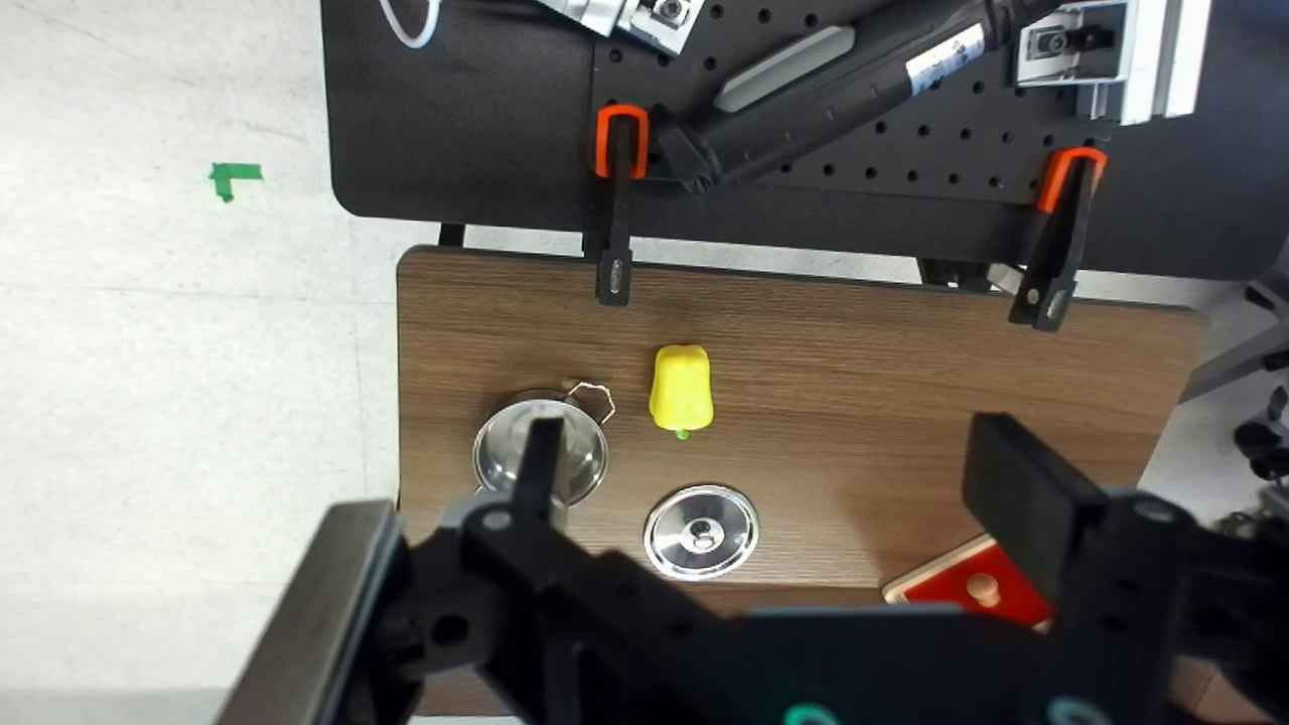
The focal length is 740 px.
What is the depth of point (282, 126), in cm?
118.0
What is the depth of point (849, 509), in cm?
66.6
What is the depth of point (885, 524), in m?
0.679
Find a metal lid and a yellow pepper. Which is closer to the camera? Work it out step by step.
Metal lid: pixel (701, 533), depth ≈ 65.9 cm
Yellow pepper: pixel (683, 390), depth ≈ 55.3 cm
Comparison: 55.3 < 65.9
Closer: yellow pepper
